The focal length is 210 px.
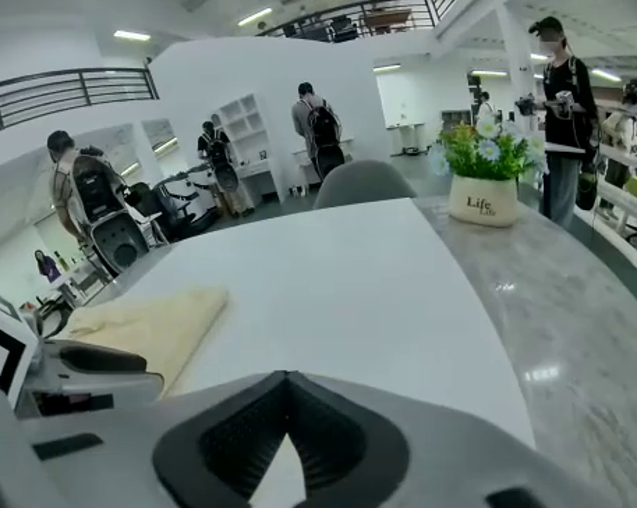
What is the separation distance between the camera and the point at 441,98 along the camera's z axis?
4.414 meters

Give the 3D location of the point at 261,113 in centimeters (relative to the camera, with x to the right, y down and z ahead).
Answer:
(-87.9, -236.5, 308.3)

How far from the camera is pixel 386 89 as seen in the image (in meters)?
4.558

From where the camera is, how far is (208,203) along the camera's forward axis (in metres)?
3.619

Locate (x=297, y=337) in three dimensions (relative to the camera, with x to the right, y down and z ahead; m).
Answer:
(-0.021, 0.092, 0.218)

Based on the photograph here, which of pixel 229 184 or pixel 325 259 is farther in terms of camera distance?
pixel 229 184

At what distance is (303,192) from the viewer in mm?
3554

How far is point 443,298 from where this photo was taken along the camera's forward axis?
0.734 feet

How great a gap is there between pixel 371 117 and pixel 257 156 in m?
2.090

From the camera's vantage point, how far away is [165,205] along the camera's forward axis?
2.272 meters

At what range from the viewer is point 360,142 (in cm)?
332.4

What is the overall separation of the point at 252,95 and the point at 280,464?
410.4cm

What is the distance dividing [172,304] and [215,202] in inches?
152.15

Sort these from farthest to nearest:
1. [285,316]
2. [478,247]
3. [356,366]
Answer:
[478,247] > [285,316] > [356,366]

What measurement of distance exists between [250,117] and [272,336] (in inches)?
156.31

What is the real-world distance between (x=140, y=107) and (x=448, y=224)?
514.5cm

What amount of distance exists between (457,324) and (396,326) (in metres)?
0.063

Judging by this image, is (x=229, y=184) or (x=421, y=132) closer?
(x=229, y=184)

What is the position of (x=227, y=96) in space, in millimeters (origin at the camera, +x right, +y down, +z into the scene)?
(-1486, -2815, 3027)

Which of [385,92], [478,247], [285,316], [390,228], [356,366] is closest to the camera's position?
[356,366]

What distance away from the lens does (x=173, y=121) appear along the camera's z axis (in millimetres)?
3306

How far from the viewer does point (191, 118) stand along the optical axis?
10.695ft

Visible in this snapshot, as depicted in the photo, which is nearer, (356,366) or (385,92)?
(356,366)
